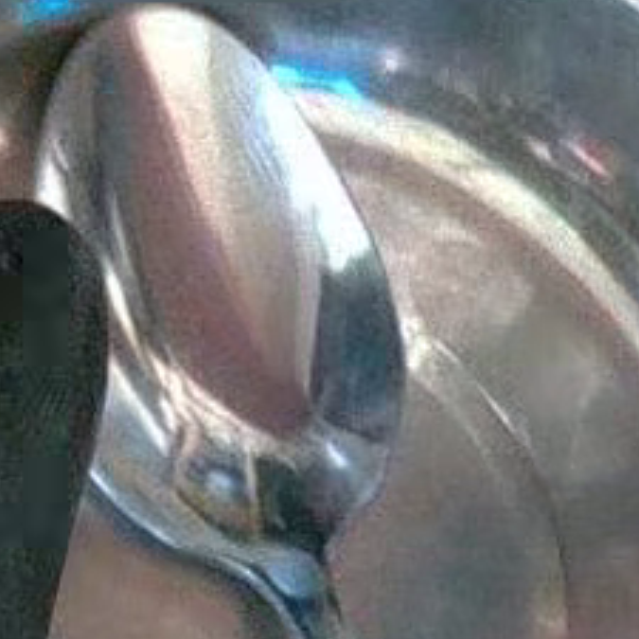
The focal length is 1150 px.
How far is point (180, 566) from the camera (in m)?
0.136
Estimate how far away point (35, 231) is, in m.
0.094
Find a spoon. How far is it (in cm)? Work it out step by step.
Pixel: (251, 299)
Edge pixels: (110, 495), (391, 438)
Size in pixels = √((391 - 110)² + (495 - 438)²) = 287 px
Real size ≈ 3.3 cm
Distance = focal length · real size / size in pixels = 1150 · 3.3 / 287 = 13.2 cm
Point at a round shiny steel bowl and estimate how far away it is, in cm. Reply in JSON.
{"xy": [623, 586], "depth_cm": 15.4}
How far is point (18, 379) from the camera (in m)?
0.079
